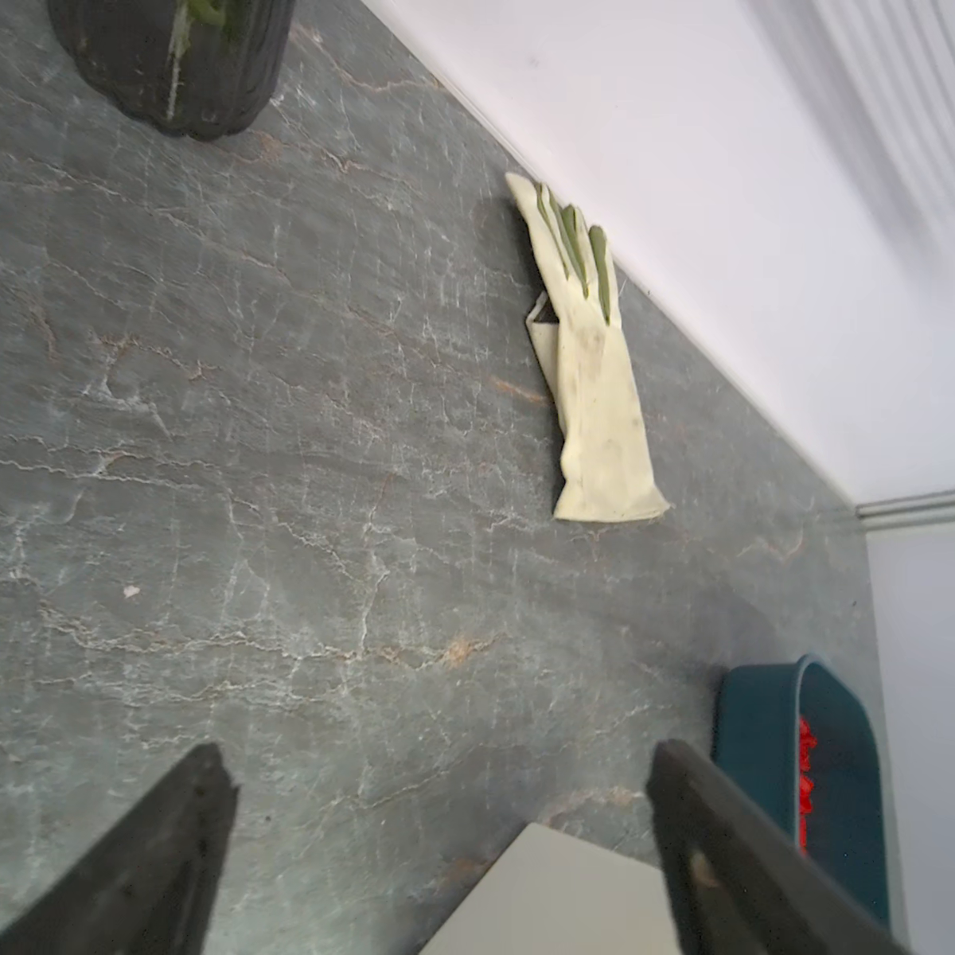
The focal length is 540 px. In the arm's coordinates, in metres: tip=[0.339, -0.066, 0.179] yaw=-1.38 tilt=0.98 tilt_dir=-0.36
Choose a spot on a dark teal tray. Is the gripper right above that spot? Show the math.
Dark teal tray: pixel (769, 694)
Spot straight below the gripper: (184, 710)
Offset right in the image ≈ 0.409 m
Offset up in the image ≈ -0.008 m, ignoring height (the point only appears above the landing spot because of the viewpoint)
Image right, in the arm's axes = (cos(yaw), sin(yaw)) = (cos(-1.38), sin(-1.38)) = (0.190, -0.982)
Image up, in the arm's axes = (-sin(yaw), cos(yaw)) = (0.982, 0.190)
Move = offset right * image right + offset up * image up = 0.409 * (0.190, -0.982) + (-0.008) * (0.982, 0.190) = (0.070, -0.403) m
Target = tip + move = (0.339, -0.066) + (0.070, -0.403) = (0.409, -0.469) m
Distance to move = sqrt(0.070^2 + (-0.403)^2) = 0.409 m
Lined up (within 0.02 m)? 0.409 >= 0.02, so no
